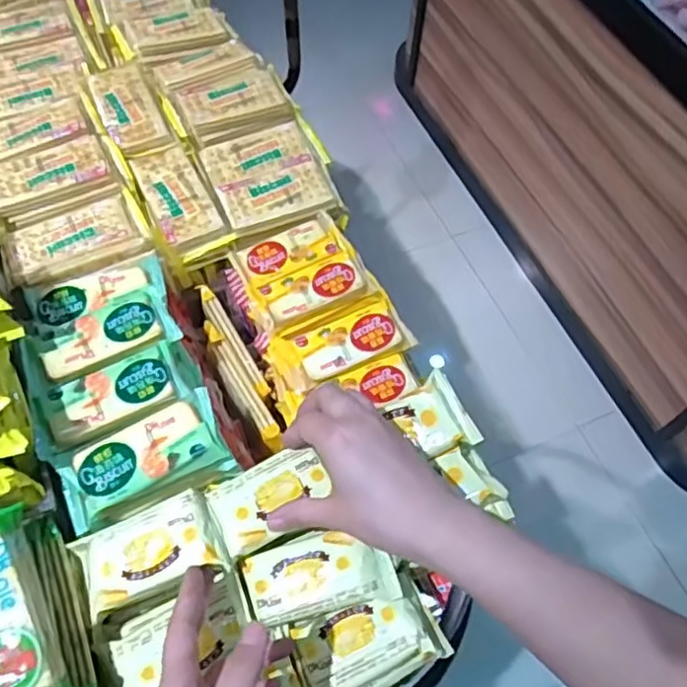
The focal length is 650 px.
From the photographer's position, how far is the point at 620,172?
52.69 inches

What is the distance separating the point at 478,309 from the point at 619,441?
469mm

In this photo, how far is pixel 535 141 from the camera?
1.591 m

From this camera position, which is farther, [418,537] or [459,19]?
[459,19]

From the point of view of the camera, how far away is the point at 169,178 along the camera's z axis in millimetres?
618

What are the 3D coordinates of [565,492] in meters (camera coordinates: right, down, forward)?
(0.503, 0.337, 1.476)

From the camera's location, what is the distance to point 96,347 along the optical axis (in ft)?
1.597

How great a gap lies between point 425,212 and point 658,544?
102.4 centimetres

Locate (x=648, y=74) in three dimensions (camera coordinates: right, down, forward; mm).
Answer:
(551, -485, 1174)

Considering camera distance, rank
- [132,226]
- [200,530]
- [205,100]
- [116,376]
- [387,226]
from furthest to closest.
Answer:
[387,226]
[205,100]
[132,226]
[116,376]
[200,530]

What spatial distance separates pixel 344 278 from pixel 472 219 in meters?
1.430

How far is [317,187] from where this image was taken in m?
0.634

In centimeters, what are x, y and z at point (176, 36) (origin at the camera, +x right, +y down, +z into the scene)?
(-18.9, -34.7, 73.4)

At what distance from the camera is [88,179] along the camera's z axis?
0.600 m

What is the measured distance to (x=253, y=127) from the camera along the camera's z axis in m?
0.668

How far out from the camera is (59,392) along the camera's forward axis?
0.466 metres

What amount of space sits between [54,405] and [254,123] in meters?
0.358

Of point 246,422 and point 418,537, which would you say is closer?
point 418,537

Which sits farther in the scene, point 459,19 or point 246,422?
point 459,19

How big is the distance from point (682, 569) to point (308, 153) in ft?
4.212

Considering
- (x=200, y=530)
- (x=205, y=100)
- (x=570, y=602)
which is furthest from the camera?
(x=205, y=100)

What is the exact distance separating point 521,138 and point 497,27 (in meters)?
0.268

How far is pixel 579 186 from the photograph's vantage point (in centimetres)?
148.4
